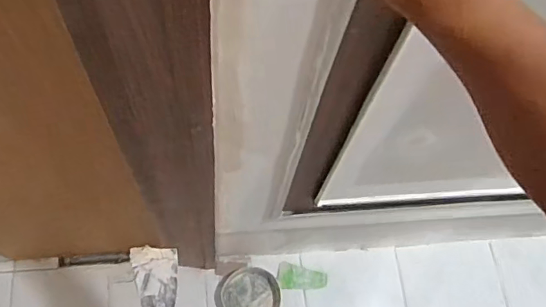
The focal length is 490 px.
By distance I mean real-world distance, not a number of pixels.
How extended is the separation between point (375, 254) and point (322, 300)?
22.6 cm

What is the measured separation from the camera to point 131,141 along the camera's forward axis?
2.490 feet

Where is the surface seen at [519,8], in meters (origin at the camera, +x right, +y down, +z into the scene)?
(0.160, -0.095, 0.355)

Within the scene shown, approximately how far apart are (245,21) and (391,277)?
125.2 cm

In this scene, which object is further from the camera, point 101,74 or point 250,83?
point 250,83

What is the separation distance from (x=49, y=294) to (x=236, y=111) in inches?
44.56

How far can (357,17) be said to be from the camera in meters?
0.572

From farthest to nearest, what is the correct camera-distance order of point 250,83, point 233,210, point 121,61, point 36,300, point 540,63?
1. point 36,300
2. point 233,210
3. point 250,83
4. point 121,61
5. point 540,63

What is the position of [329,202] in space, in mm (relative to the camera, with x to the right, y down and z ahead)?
(122, 110, 1117)

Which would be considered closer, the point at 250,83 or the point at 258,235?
the point at 250,83

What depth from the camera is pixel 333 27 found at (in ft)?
1.891

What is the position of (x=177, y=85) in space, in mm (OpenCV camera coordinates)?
(-119, -83, 600)

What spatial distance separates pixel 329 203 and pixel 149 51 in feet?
2.196

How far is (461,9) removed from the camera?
1.183 ft

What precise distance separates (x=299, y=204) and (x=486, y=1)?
2.742 ft

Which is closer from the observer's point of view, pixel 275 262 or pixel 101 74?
pixel 101 74

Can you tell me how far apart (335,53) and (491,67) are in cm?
26.9

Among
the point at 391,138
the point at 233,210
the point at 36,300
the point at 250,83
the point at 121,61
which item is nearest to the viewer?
the point at 121,61

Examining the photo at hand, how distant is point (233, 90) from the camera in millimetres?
670

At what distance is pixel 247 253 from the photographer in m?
1.582

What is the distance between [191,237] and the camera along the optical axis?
1197 millimetres

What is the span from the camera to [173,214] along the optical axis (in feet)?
3.556

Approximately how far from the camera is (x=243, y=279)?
60.10 inches
